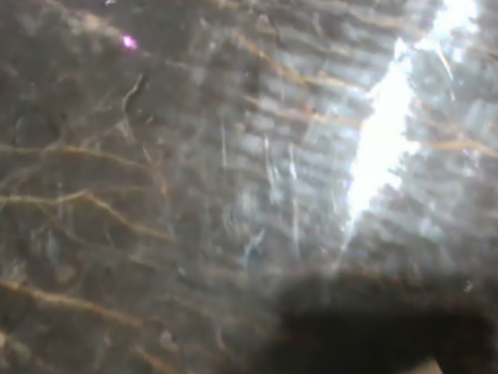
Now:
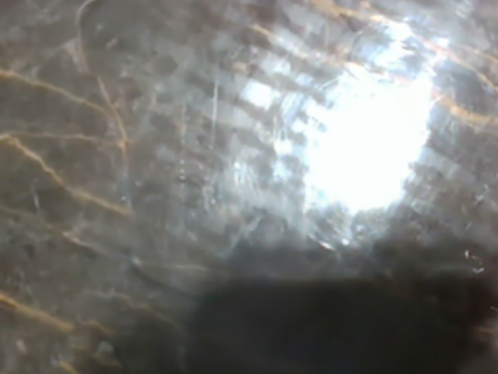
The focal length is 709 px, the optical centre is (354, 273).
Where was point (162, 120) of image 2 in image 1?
[189, 170]
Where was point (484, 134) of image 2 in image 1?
[417, 154]
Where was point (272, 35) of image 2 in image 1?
[259, 102]
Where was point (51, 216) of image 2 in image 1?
[119, 245]
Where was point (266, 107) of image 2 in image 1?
[259, 152]
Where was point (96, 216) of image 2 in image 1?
[150, 242]
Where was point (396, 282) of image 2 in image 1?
[366, 267]
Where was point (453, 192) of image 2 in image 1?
[400, 198]
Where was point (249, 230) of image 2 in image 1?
[257, 240]
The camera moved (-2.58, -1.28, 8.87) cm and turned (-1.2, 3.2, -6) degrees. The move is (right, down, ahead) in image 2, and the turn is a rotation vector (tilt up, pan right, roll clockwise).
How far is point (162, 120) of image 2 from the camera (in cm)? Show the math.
In image 1: (189, 170)
Lens distortion: small
Without the rotation = (189, 170) rotated by (1.2, -3.2, 6) degrees = (159, 134)
Shift in y = 134 − 120 = 14 px
Pixels from centre = 134 − 273 = -139 px
Depth = (focal length × move down − pixels from centre × move ahead) / shift = (709 × (-1.28) − (-139) × 8.87) / 14 = (-907.52 − (-1232.93)) / 14 = 325.41 / 14 = 23.2 cm
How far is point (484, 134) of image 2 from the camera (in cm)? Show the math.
In image 1: (417, 154)
Lens distortion: small
Without the rotation = (417, 154) rotated by (1.2, -3.2, 6) degrees = (390, 144)
Shift in x = 390 − 484 = -94 px
Pixels from centre = 390 − 354 = 36 px
Depth = (focal length × move right − pixels from centre × move ahead) / shift = (709 × (-2.58) − 36 × 8.87) / (-94) = (-1829.22 − 319.32) / (-94) = -2148.54 / (-94) = 22.9 cm
